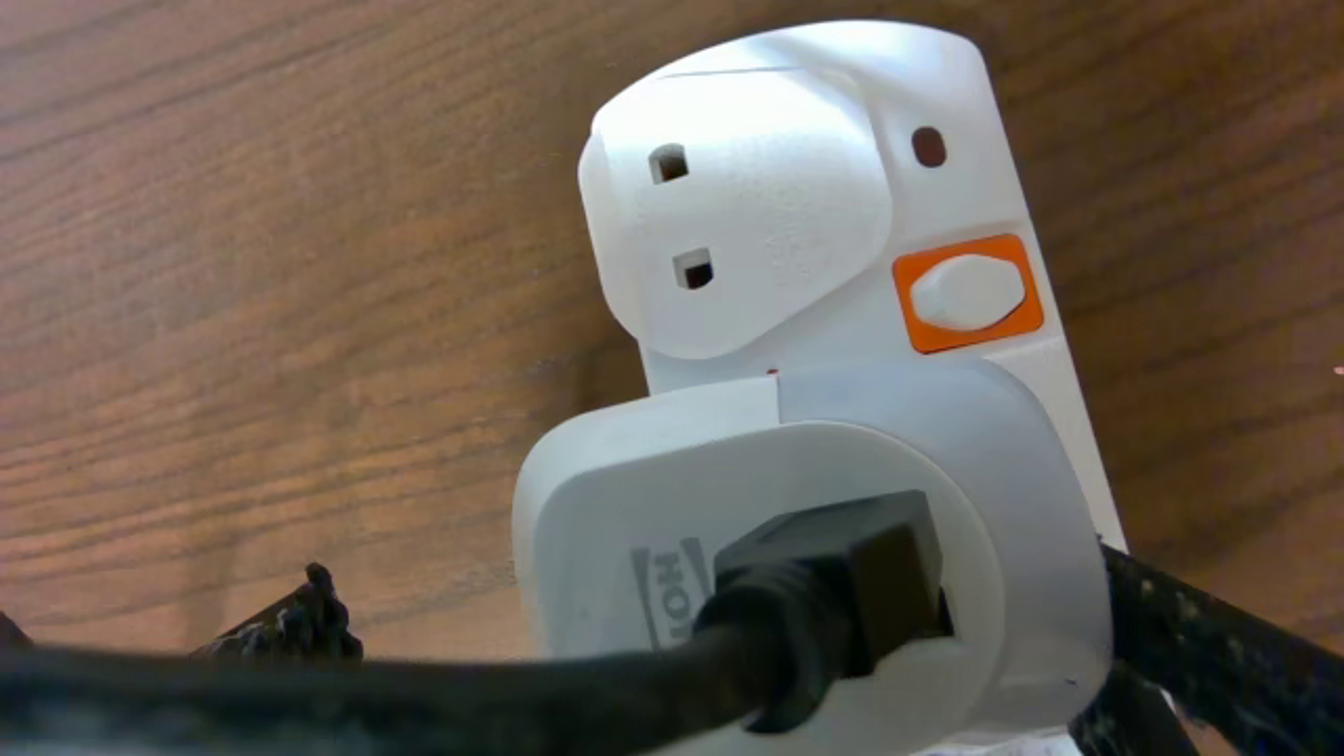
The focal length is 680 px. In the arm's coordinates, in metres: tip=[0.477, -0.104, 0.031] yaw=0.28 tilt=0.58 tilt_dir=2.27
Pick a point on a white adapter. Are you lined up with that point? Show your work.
White adapter: pixel (824, 269)
Where the gripper would land: (664, 624)
Offset right in the image: about 0.022 m
Offset up in the image: about 0.051 m
Image right, in the arm's axes = (cos(yaw), sin(yaw)) = (cos(0.28), sin(0.28)) = (0.961, 0.276)
Image up, in the arm's axes = (-sin(yaw), cos(yaw)) = (-0.276, 0.961)
Move = offset right * image right + offset up * image up = 0.022 * (0.961, 0.276) + 0.051 * (-0.276, 0.961) = (0.007, 0.055) m
Target = tip + move = (0.477, -0.104) + (0.007, 0.055) = (0.484, -0.049) m
Length of the move = sqrt(0.007^2 + 0.055^2) = 0.055 m
Lined up (within 0.02 m)? 0.055 >= 0.02, so no
